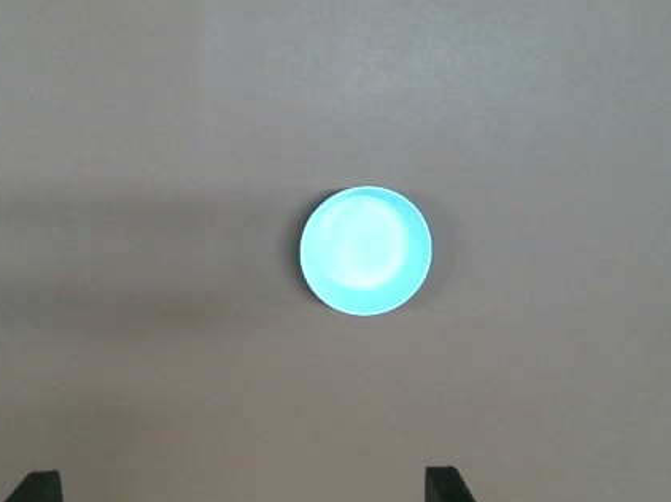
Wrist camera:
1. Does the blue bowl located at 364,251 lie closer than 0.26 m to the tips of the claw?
No.
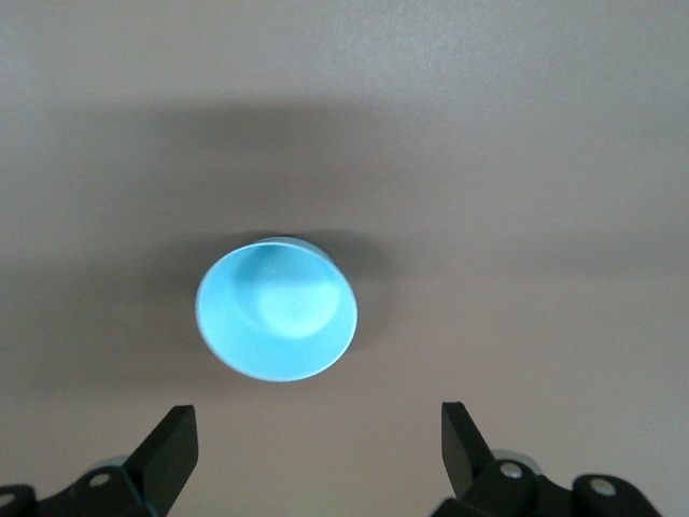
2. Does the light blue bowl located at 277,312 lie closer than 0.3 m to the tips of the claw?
Yes.
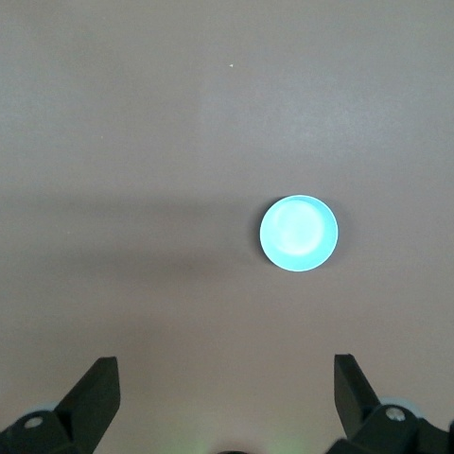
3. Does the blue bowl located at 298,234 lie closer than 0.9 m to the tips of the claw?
Yes.
